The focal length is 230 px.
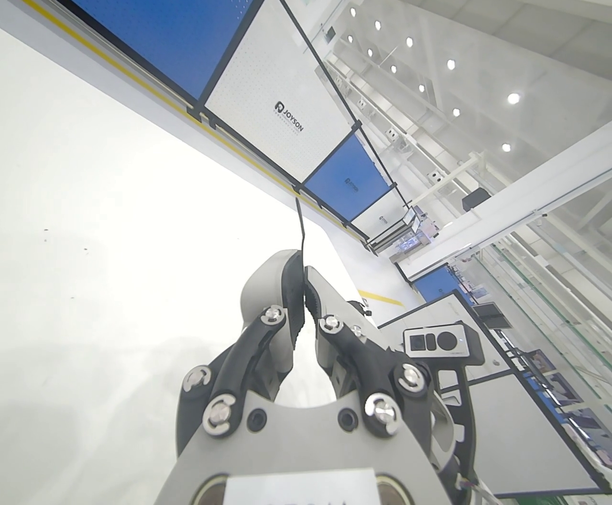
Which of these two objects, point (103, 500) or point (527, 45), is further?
point (527, 45)

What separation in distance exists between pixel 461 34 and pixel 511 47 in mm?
853

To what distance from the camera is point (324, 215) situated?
287.3 cm

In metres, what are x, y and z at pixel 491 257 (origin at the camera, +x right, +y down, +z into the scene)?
(3.645, -0.169, 4.103)

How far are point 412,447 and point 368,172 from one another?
2907 mm

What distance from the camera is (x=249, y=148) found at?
2106 mm

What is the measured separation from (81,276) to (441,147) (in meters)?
6.25

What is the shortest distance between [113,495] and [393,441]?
0.619 ft

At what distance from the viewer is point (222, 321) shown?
0.864 feet

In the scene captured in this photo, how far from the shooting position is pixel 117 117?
0.32 metres

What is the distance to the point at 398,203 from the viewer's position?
10.117 ft

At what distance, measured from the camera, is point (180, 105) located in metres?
1.76

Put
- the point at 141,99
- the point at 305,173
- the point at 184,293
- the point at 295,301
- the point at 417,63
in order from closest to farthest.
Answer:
the point at 295,301 → the point at 184,293 → the point at 141,99 → the point at 305,173 → the point at 417,63

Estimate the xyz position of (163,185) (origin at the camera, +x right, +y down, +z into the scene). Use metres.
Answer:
(-0.204, -0.117, 0.315)

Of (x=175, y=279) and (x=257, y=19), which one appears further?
(x=257, y=19)

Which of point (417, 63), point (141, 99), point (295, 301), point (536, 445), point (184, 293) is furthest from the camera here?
point (417, 63)

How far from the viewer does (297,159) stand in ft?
7.53

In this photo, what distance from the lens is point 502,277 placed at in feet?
12.95

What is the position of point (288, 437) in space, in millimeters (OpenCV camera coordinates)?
(-4, 47, 58)

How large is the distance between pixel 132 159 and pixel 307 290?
341 mm

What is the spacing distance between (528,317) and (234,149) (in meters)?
5.12

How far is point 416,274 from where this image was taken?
12.062 feet

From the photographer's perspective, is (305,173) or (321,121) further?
(305,173)
